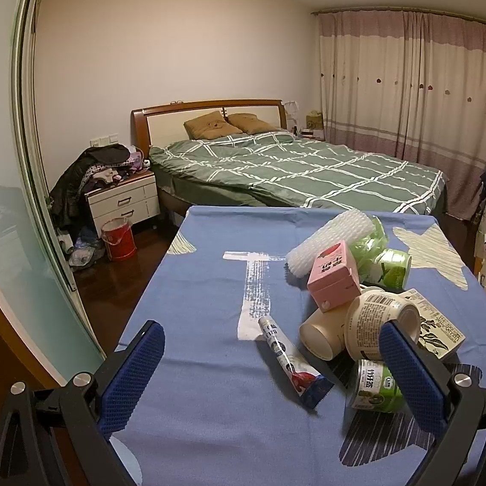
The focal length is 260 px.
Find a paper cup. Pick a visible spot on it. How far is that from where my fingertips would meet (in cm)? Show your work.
Where the fingertips would meet: at (266, 320), depth ~ 13.1 cm
Paper cup: at (324, 335), depth ~ 26.5 cm
Ahead = object depth - fingertip depth = 26.5 - 13.1 = 13.4 cm
Right of the fingertips ~ 6.0 cm
Down from the fingertips ~ 5.4 cm
Straight-line distance = sqrt(ahead**2 + right**2 + down**2) = sqrt(13.4**2 + 6.0**2 + 5.4**2) = 15.6 cm
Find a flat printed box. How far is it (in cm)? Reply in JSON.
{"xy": [439, 327], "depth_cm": 28.1}
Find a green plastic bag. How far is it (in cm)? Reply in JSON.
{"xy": [373, 244], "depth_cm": 38.9}
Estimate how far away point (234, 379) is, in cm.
26.7
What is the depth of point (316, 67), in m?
3.06
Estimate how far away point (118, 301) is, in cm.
141.0
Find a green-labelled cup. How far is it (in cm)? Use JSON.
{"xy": [392, 266], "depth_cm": 36.3}
